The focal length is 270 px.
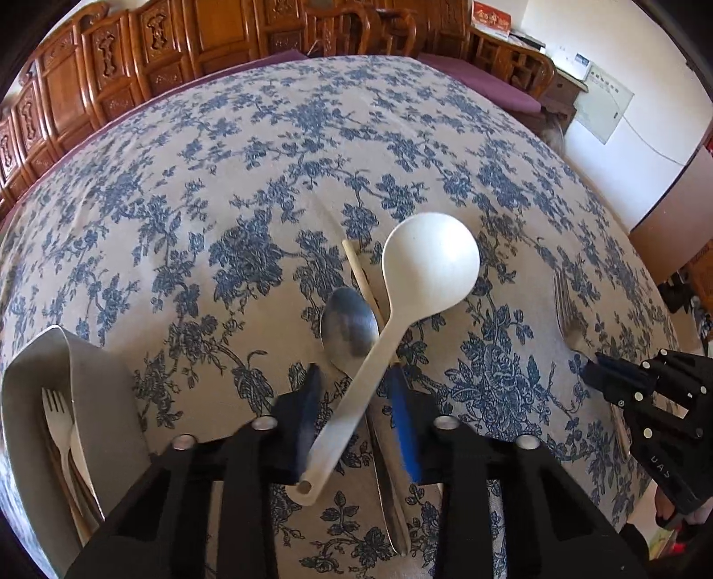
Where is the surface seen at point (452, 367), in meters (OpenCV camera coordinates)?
(0.053, 0.035, 0.141)

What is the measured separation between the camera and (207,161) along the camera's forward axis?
207 mm

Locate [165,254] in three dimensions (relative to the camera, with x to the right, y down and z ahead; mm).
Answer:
(-137, -35, 161)

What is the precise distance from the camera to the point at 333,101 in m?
0.27

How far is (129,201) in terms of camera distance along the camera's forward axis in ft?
0.61

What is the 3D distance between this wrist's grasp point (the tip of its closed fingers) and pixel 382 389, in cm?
1.7

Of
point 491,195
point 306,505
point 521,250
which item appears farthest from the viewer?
point 491,195

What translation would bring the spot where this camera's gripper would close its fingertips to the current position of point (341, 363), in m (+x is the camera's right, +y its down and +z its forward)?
(-0.007, -0.005, 0.005)

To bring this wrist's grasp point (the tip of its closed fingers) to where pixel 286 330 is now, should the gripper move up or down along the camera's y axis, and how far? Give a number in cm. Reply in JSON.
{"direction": "up", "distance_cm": 2.0}

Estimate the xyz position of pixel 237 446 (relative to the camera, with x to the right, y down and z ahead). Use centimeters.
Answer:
(-3.3, 3.9, 6.3)

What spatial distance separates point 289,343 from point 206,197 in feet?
0.47

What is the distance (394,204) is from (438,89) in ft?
1.06

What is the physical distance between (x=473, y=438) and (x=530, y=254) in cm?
17.4

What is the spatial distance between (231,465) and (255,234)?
0.488 ft

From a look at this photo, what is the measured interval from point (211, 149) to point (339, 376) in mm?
250

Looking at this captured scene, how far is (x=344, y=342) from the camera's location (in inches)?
5.32

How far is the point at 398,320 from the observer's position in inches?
5.40

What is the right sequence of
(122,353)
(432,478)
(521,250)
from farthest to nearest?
1. (521,250)
2. (122,353)
3. (432,478)

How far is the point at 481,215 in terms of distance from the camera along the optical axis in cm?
19.5

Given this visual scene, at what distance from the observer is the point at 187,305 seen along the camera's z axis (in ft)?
0.48

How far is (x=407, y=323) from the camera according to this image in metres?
0.14

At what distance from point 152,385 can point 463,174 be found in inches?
11.34

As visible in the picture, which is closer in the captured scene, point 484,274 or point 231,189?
point 484,274

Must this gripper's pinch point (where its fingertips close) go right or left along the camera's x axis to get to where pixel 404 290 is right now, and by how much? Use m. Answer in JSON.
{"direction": "right", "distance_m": 0.027}

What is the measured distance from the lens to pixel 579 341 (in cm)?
14.7

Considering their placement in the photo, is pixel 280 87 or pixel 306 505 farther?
pixel 280 87

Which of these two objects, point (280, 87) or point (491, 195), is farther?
point (280, 87)
